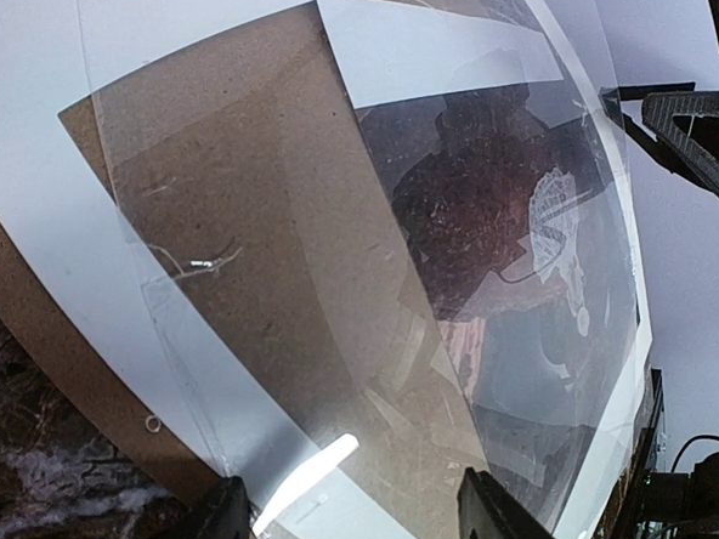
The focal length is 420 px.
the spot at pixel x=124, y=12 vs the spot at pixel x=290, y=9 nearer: spot at pixel x=124, y=12
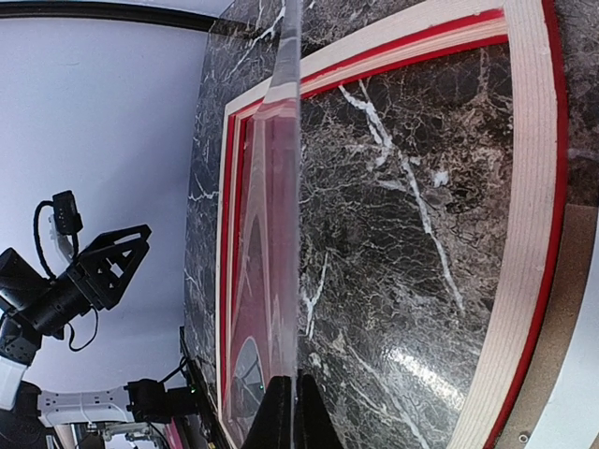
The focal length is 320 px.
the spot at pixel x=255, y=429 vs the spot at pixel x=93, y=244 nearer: spot at pixel x=255, y=429
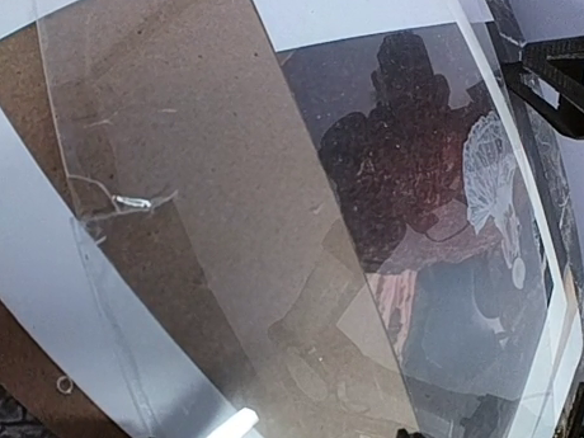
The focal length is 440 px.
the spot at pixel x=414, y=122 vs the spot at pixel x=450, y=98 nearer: spot at pixel x=414, y=122
